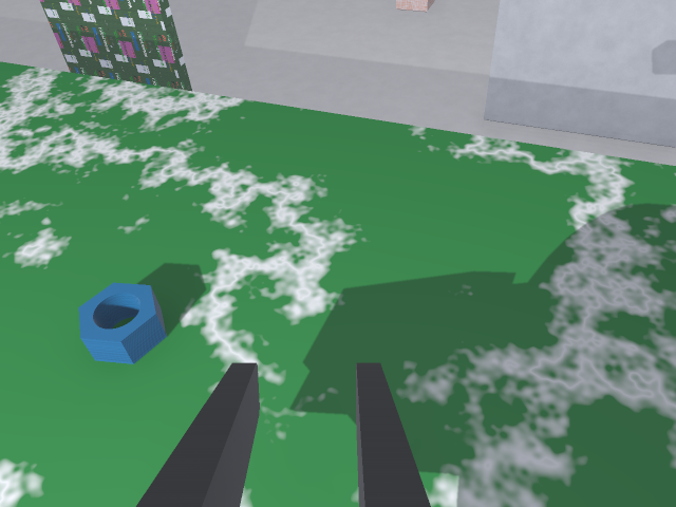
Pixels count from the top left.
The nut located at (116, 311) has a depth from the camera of 0.203 m.
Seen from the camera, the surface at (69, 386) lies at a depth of 0.187 m.
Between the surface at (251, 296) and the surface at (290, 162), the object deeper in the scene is the surface at (290, 162).
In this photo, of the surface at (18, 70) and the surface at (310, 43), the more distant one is the surface at (310, 43).
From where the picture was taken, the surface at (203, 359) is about 0.192 m away.
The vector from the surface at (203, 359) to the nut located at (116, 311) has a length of 0.040 m.
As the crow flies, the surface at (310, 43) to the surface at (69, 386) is 2.419 m.
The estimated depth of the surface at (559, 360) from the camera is 0.182 m.
